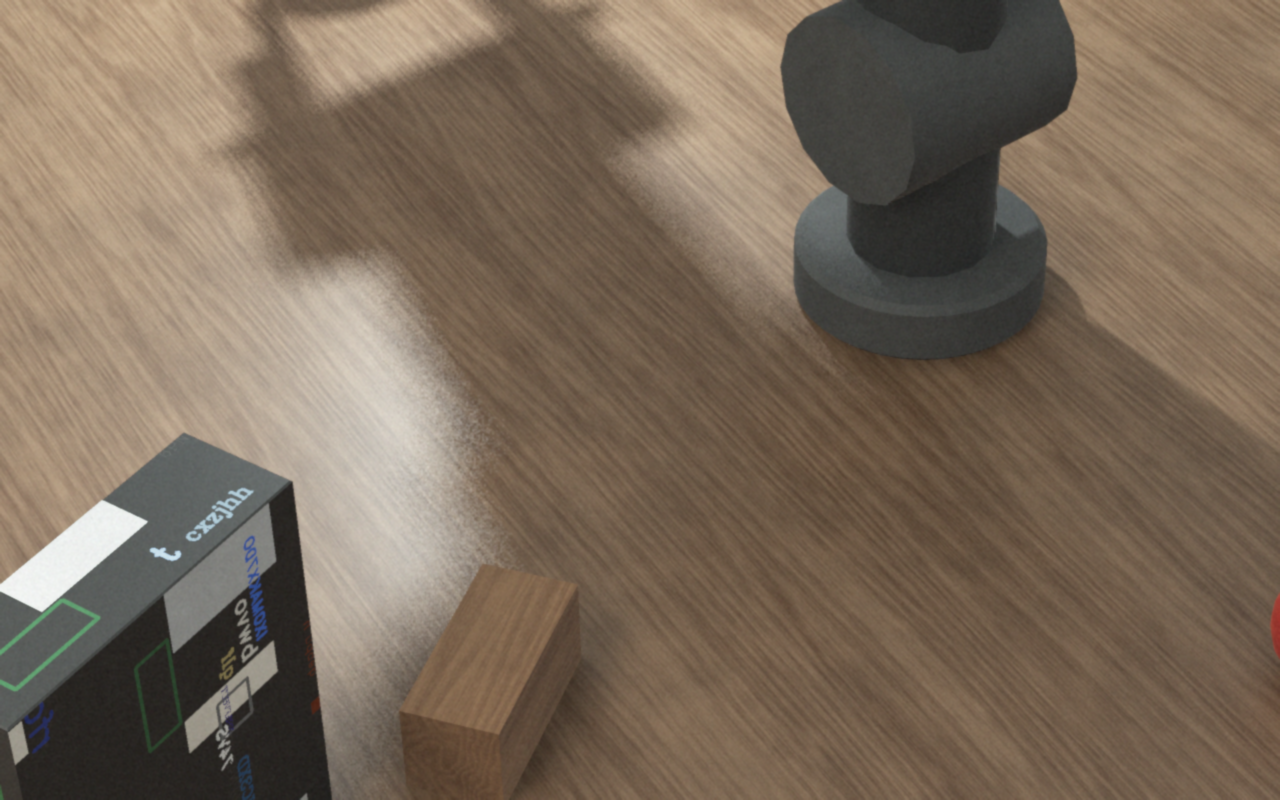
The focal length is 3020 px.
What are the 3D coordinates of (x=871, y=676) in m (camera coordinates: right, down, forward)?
(0.105, 0.125, 1.365)

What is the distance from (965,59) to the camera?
1455mm

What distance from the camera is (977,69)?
145.8 centimetres

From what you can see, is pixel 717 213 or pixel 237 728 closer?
pixel 237 728

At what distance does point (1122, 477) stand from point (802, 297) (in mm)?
202

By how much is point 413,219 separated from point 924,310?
0.985 feet

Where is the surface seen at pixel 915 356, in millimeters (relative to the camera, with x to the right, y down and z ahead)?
(140, -22, 1536)

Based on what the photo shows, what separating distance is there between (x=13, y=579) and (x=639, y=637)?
34.6cm

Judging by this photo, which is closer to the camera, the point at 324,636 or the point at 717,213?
the point at 324,636

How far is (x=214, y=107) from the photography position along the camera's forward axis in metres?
1.73

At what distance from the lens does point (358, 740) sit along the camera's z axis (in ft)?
4.40

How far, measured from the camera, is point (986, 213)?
60.31 inches

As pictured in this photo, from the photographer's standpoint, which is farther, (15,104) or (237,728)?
(15,104)

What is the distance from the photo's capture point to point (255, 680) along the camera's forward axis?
1208mm

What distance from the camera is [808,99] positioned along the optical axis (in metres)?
1.50

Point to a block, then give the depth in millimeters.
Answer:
[491,685], 1300 millimeters

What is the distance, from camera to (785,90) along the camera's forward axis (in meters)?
1.51

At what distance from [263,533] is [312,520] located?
0.28m
